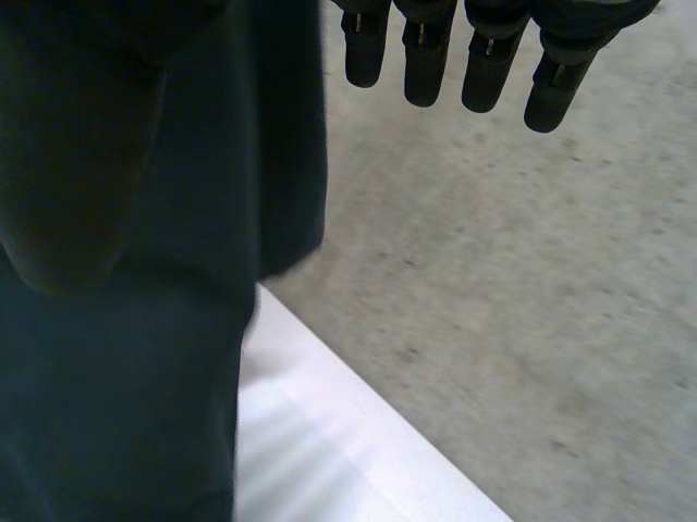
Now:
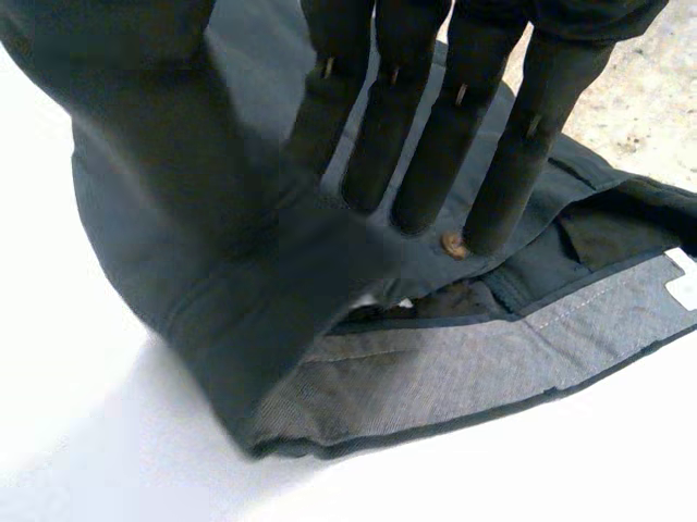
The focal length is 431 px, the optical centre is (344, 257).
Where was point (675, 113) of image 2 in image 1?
[444, 327]
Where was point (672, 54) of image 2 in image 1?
[435, 270]
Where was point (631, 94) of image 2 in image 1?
[404, 302]
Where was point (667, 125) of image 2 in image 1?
[438, 338]
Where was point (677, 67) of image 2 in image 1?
[441, 283]
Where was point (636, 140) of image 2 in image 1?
[413, 350]
